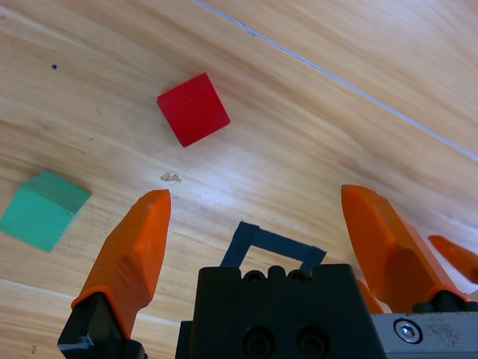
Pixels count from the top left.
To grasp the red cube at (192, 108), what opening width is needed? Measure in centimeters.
3.9 cm

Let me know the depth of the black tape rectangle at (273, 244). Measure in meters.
0.298 m

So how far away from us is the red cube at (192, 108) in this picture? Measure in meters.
0.208 m

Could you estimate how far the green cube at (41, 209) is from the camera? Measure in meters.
0.210 m

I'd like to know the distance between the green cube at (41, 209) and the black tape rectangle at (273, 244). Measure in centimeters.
20.3 cm

